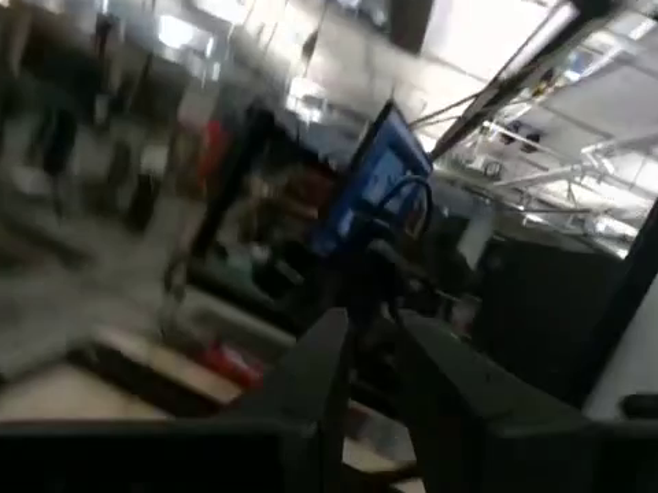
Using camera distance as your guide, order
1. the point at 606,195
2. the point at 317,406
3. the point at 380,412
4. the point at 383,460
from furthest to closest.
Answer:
the point at 606,195 → the point at 380,412 → the point at 383,460 → the point at 317,406

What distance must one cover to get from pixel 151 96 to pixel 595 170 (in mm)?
4138

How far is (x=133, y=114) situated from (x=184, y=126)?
1.516 feet

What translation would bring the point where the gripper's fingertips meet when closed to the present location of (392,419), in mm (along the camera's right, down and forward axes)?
(134, 376, 896)

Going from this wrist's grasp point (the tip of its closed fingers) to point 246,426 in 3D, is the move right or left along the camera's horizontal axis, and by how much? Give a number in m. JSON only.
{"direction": "left", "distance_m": 0.018}

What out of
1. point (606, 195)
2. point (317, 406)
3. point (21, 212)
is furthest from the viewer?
point (606, 195)

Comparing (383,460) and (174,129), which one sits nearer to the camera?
(383,460)

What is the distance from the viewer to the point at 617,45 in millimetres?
3118

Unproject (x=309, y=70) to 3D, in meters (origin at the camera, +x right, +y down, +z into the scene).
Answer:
(-0.192, -1.702, 4.303)

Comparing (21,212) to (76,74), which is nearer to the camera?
(21,212)

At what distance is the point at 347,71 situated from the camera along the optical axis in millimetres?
4315

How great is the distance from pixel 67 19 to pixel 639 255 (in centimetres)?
483.3

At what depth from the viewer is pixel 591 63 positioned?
3307 millimetres

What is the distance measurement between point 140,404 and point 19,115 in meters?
4.31

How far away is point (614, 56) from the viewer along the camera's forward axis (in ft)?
10.37

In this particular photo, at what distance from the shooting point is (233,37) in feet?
13.80

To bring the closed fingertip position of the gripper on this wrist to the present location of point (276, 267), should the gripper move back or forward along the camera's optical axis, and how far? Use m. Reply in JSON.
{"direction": "forward", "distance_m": 0.330}

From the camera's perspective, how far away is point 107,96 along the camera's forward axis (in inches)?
160.07

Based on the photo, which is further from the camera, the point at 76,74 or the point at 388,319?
the point at 76,74

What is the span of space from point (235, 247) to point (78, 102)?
12.576 feet

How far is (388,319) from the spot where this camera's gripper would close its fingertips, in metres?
0.36

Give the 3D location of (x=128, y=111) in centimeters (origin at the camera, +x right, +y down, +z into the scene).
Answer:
(-185.4, -124.5, 410.5)

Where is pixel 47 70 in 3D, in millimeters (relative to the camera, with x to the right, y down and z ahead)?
(-2517, -1573, 3965)

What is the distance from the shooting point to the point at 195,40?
4.18 meters

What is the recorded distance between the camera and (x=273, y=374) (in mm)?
72

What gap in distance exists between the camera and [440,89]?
4326 mm

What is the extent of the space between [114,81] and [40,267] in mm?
2214
